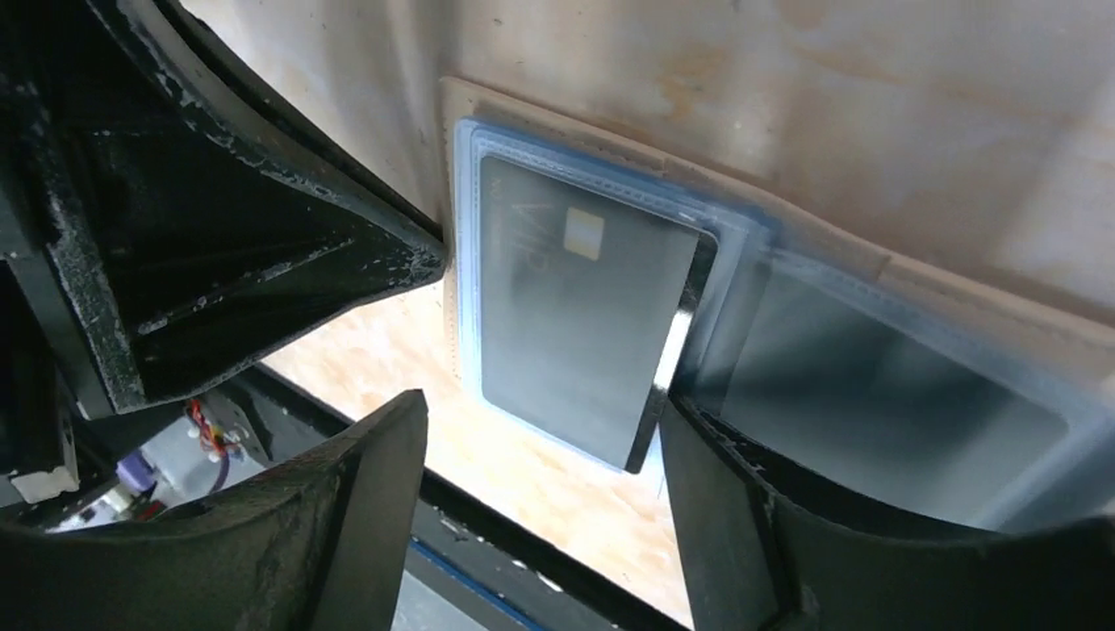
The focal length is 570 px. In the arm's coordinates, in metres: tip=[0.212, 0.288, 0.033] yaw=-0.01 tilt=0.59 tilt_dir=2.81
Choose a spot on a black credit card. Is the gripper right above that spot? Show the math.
Black credit card: pixel (579, 309)
Going straight down, the gripper lands at: (576, 360)
Gap right in the picture ≈ 0.001 m
Gap up in the picture ≈ 0.019 m
Picture right, in the arm's axes = (cos(yaw), sin(yaw)) = (cos(-0.01), sin(-0.01)) = (1.000, -0.010)
Picture up, in the arm's axes = (-sin(yaw), cos(yaw)) = (0.010, 1.000)
Move = gap right × picture right + gap up × picture up = 0.001 × (1.000, -0.010) + 0.019 × (0.010, 1.000) = (0.001, 0.019) m
Goal = tip + move = (0.212, 0.288) + (0.001, 0.019) = (0.213, 0.307) m
Distance to move = √(0.001² + 0.019²) = 0.019 m
Lined up (within 0.02 m)? 0.019 < 0.02, so yes
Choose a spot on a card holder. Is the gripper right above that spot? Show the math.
Card holder: pixel (921, 381)
Going straight down, the gripper lands at: (576, 360)
Gap right in the picture ≈ 0.076 m
Gap up in the picture ≈ 0.032 m (measured in the arm's xy plane; from this camera angle, the point appears below the landing spot)
Picture right, in the arm's axes = (cos(yaw), sin(yaw)) = (cos(-0.01), sin(-0.01)) = (1.000, -0.010)
Picture up, in the arm's axes = (-sin(yaw), cos(yaw)) = (0.010, 1.000)
Move = gap right × picture right + gap up × picture up = 0.076 × (1.000, -0.010) + 0.032 × (0.010, 1.000) = (0.076, 0.031) m
Goal = tip + move = (0.212, 0.288) + (0.076, 0.031) = (0.288, 0.319) m
Distance to move = √(0.076² + 0.031²) = 0.082 m
Lined up (within 0.02 m)? 0.082 ≥ 0.02, so no
